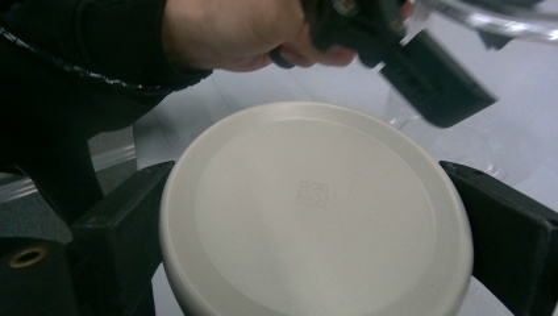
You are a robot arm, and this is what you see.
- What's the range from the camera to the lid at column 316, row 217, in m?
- around 0.070 m
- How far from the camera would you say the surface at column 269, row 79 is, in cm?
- around 36.8 cm
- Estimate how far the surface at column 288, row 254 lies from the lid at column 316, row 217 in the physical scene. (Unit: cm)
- around 1.2 cm
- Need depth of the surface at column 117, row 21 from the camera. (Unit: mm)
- around 197 mm
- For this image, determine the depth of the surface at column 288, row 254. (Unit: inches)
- around 2.5 in
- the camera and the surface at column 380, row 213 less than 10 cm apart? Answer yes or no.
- yes
